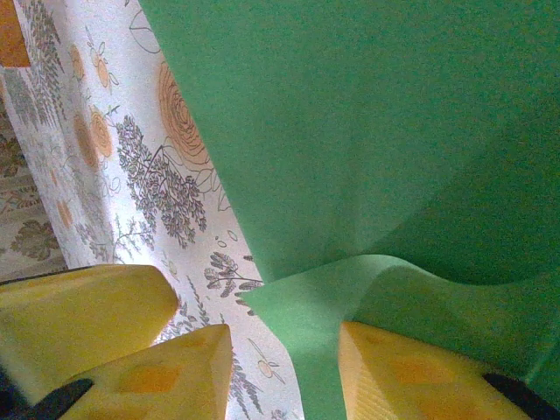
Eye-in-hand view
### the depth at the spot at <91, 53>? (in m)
0.169

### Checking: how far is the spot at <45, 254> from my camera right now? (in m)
0.554

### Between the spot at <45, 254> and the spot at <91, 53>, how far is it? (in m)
0.506

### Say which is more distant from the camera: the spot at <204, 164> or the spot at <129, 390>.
spot at <204, 164>

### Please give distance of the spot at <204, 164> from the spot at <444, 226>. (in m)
0.084

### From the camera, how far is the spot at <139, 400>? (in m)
0.058

